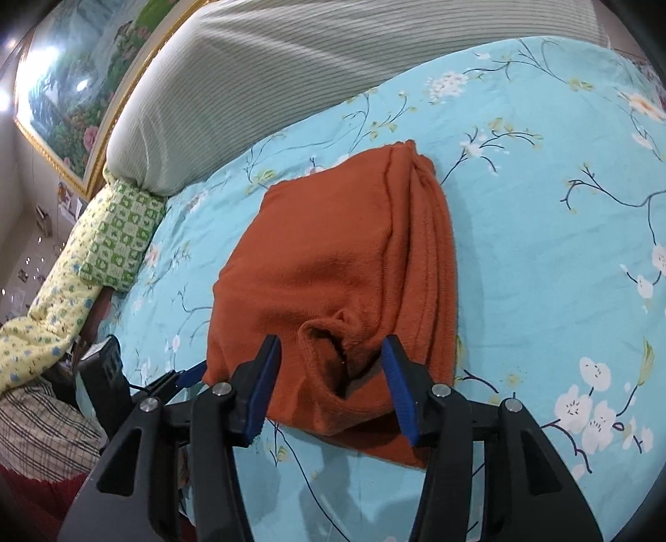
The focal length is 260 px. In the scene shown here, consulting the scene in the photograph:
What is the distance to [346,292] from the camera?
156 millimetres

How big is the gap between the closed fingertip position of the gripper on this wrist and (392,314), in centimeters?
3.8

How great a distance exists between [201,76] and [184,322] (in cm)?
47.8

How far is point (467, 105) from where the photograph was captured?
0.768ft

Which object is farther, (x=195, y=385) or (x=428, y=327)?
(x=195, y=385)

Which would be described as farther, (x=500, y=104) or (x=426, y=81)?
(x=426, y=81)

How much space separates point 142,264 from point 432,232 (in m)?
0.797

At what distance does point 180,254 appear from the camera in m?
0.478

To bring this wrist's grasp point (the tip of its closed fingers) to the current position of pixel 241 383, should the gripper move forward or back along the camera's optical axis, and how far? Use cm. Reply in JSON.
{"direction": "back", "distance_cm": 4.7}

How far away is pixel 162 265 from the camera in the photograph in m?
0.514

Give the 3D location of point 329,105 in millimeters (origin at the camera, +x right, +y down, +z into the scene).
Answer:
(-3, -317, 406)

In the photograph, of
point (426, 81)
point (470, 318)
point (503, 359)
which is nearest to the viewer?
point (503, 359)

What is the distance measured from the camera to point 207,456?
0.048 metres

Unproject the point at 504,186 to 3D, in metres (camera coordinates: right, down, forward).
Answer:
(0.145, -0.073, 0.170)

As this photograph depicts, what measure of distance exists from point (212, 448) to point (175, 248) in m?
0.568

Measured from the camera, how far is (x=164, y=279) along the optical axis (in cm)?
47.4

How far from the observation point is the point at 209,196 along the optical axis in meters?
0.509

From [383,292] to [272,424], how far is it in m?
0.150

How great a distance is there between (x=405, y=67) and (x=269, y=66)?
0.810 feet

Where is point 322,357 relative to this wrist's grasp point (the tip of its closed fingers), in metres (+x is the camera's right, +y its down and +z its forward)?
(-0.005, 0.009, 0.006)

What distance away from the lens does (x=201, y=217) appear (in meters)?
0.492

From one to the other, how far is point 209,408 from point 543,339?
6.49 inches

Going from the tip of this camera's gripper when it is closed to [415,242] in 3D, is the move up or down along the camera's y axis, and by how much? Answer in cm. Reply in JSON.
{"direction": "up", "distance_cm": 5.7}

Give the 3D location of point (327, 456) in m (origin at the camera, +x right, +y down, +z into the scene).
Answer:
(-0.002, 0.125, 0.144)

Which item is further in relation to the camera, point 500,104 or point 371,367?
point 500,104

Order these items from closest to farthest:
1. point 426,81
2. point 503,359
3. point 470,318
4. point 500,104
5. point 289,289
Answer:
point 503,359 → point 470,318 → point 289,289 → point 500,104 → point 426,81

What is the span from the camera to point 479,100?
0.227 m
